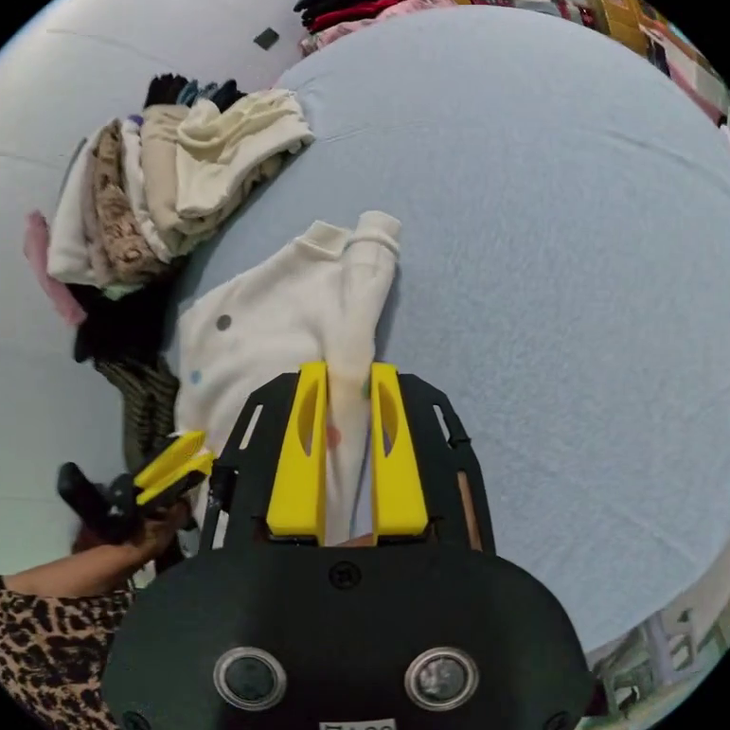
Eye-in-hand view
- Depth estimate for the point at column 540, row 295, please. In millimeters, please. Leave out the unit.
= 150
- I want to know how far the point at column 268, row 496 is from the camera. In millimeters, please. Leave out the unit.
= 63
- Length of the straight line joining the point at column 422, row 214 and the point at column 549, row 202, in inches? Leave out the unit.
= 4
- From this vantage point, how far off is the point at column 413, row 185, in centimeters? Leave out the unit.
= 21
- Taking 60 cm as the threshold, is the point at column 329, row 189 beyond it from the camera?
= Nope.
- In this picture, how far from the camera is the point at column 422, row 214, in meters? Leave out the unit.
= 0.20
